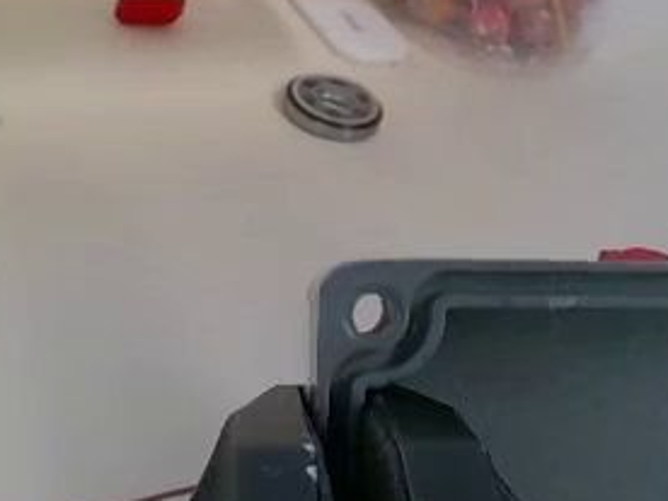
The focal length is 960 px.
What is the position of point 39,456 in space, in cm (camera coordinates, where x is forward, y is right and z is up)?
(26.6, -8.4, -5.9)

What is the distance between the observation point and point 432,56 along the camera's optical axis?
51.4 cm

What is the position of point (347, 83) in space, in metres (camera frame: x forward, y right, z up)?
(0.461, 0.006, 0.078)

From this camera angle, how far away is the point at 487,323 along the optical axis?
0.337 ft

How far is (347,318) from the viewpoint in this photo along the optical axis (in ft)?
0.29

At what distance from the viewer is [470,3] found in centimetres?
50.0

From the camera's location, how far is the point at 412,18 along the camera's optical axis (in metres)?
0.51

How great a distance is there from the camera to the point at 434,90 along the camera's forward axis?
0.49 metres

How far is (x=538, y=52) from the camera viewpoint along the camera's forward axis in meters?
0.53

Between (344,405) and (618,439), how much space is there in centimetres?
3.7

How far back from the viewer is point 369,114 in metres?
0.45

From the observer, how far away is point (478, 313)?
0.10 meters

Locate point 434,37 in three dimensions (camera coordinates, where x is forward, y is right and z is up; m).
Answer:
(0.511, 0.051, 0.109)
